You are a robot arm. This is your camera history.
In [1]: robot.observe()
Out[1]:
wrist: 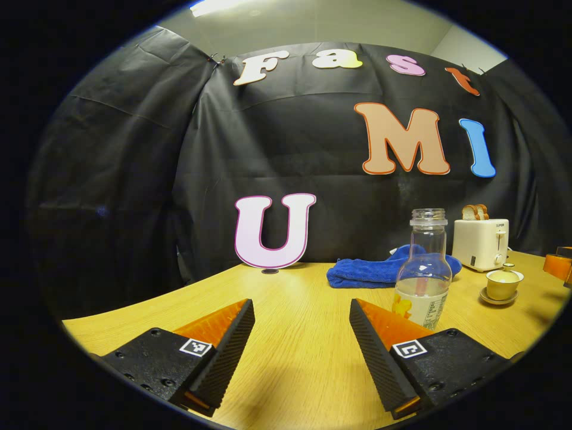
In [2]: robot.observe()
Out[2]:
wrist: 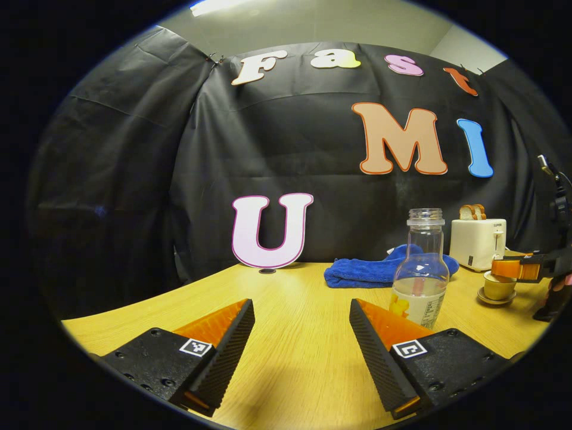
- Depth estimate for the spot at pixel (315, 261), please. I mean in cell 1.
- 745 mm
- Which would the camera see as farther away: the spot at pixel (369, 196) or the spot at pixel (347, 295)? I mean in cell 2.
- The spot at pixel (369, 196)
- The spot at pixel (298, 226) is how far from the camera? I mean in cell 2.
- 730 mm
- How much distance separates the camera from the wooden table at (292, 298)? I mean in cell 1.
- 381 mm
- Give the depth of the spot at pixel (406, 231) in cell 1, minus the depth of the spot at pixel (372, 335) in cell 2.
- 549 mm
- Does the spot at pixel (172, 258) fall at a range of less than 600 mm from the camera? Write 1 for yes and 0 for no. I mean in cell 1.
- 0
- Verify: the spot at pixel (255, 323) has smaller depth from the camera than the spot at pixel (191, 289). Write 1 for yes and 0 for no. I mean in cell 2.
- 1
